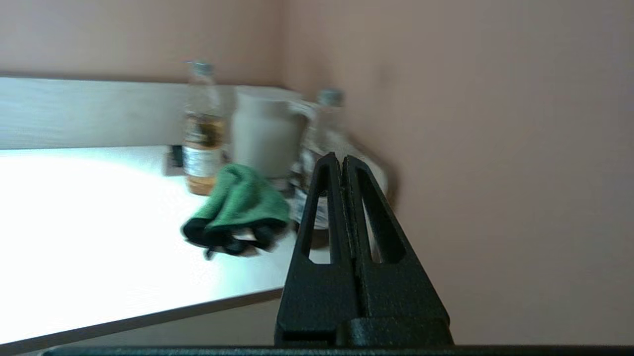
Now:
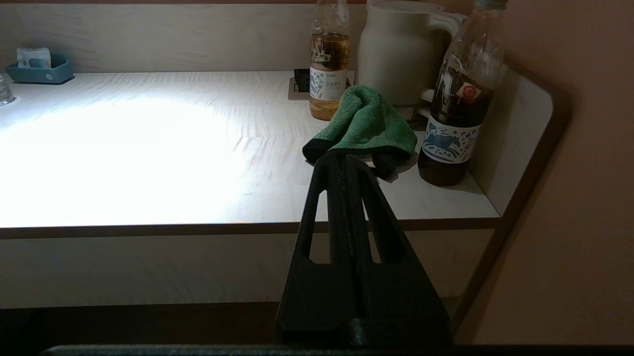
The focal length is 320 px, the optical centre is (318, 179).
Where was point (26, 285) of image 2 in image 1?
out of view
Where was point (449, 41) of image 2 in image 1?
[307, 125]
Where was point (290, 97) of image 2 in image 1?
[165, 173]
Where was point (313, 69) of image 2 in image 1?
[187, 148]
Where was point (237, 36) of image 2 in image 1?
[101, 112]
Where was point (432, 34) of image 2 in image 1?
[294, 118]
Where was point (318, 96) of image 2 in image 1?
[195, 172]
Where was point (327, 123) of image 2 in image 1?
[205, 200]
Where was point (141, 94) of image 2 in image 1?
out of view
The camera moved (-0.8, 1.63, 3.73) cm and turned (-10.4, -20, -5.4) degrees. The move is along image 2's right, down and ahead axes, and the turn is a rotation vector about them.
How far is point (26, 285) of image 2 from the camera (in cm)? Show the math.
Same point in image 1: out of view, so can't triangulate
Estimated depth ≈ 42.2 cm
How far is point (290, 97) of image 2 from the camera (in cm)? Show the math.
Same point in image 1: (165, 173)
Lens distortion: small
Corrected for the turn = (165, 173) rotated by (10.4, 20, 5.4) degrees = (289, 109)
Shift in y = 109 - 97 = 12 px
Pixels from centre = 109 - 179 = -70 px
Depth = (focal length · move down - pixels from centre · move ahead) / shift = (320 · 1.63 - (-70) · 3.73) / 12 = (521.6 - (-261.1)) / 12 = 782.7 / 12 = 65.2 cm
